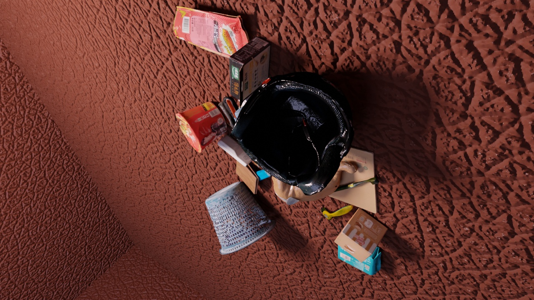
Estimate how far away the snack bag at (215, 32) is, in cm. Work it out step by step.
Edge pixels: (172, 27), (248, 40)
Real size parallel to the image plane ≈ 18.9 cm
Apparent size = √((248 - 172)² + (40 - 27)²) = 77 px
Focal length ≈ 380 px
Depth = focal length × real size / apparent size = 380 × 18.9 / 77 = 93.3 cm
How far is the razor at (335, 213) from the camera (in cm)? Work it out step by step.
Edge pixels: (321, 210), (353, 207)
Real size parallel to the image plane ≈ 9.1 cm
Apparent size = √((353 - 321)² + (210 - 207)²) = 32 px
Depth = focal length × real size / apparent size = 380 × 9.1 / 32 = 108.1 cm
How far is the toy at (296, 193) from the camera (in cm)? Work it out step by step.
Edge pixels: (273, 187), (358, 168)
Real size parallel to the image plane ≈ 22.5 cm
Apparent size = √((358 - 273)² + (187 - 168)²) = 87 px
Depth = focal length × real size / apparent size = 380 × 22.5 / 87 = 98.3 cm
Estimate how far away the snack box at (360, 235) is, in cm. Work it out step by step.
Edge pixels: (374, 218), (348, 253)
Real size parallel to the image plane ≈ 11.7 cm
Apparent size = √((374 - 348)² + (253 - 218)²) = 44 px
Depth = focal length × real size / apparent size = 380 × 11.7 / 44 = 101.0 cm
